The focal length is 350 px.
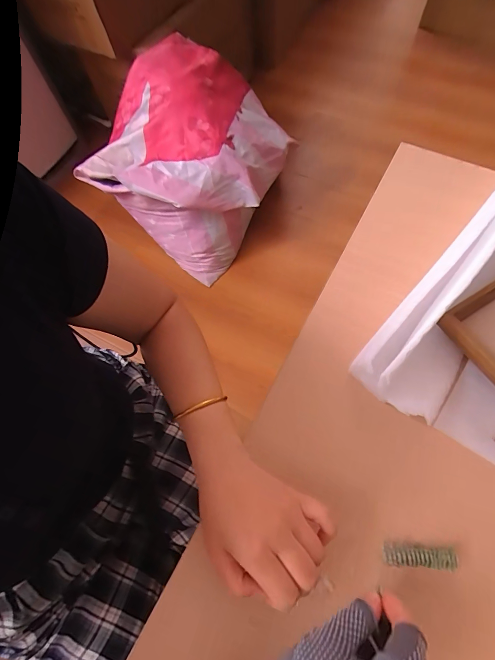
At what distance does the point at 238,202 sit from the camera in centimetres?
111.3

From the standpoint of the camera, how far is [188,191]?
3.506 feet

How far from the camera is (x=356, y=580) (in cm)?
31.1

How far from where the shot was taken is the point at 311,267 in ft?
4.250

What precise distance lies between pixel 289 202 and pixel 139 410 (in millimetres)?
1142

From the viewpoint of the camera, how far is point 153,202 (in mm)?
1096

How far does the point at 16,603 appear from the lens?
1.259 ft

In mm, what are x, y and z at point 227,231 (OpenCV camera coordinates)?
(-70, -342, 1205)

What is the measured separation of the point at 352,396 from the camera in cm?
37.7

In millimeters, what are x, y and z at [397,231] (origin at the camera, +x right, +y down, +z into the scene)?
(200, -130, 459)

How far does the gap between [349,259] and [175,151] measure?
81.3 cm

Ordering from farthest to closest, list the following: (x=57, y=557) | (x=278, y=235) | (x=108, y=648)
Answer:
1. (x=278, y=235)
2. (x=108, y=648)
3. (x=57, y=557)

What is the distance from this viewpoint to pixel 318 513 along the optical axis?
0.981ft

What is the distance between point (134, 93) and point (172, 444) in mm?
1140

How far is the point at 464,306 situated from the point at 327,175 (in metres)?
1.252

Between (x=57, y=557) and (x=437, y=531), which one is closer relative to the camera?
(x=437, y=531)

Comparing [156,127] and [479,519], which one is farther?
[156,127]

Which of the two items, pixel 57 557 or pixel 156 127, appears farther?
pixel 156 127

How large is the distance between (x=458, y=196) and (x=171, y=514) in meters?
0.598

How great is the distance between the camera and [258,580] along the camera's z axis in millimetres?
265

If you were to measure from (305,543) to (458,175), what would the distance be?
49.5cm

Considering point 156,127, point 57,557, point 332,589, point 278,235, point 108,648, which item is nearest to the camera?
point 332,589

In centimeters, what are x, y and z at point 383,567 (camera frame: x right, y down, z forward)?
(12.3, 21.5, 31.3)
